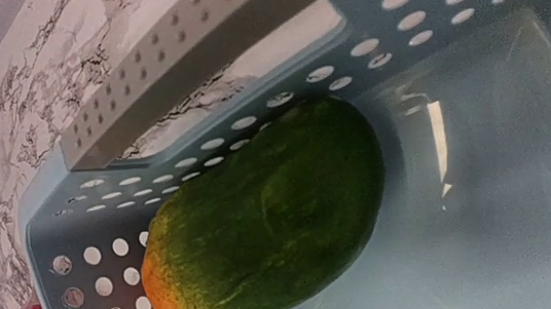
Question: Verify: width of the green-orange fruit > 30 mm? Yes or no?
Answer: yes

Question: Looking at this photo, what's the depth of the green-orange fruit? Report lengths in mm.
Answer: 96

